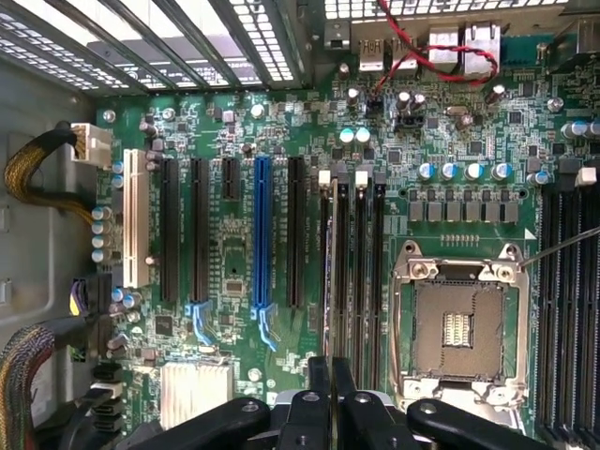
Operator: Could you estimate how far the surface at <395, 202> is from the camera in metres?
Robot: 0.218 m.
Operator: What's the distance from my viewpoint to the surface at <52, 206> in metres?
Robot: 0.214 m.
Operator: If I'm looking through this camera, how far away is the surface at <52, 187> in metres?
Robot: 0.218 m.
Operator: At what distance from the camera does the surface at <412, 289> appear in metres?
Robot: 0.217 m.
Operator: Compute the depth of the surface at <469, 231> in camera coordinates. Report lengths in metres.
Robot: 0.213 m.
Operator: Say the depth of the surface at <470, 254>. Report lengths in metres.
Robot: 0.213 m.
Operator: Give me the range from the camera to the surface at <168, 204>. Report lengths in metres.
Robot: 0.230 m.
